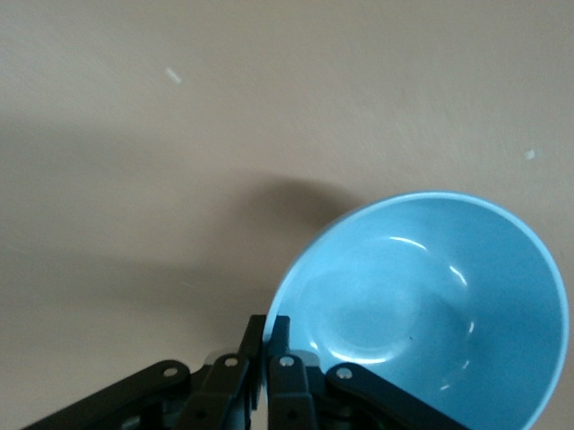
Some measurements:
the blue bowl at (430,305) distance from lens: 18.4 centimetres
depth to point (47,340): 21.3 centimetres
point (387,95) depth: 21.1 centimetres
camera-to-point (164,130) distance: 19.7 centimetres
the blue bowl at (430,305)–point (214,158) distance: 14.6 centimetres
point (378,415)/point (372,193) closer to camera: point (378,415)
depth of point (214,158): 20.4 centimetres
point (18,163)–point (47,340) distance: 10.9 centimetres
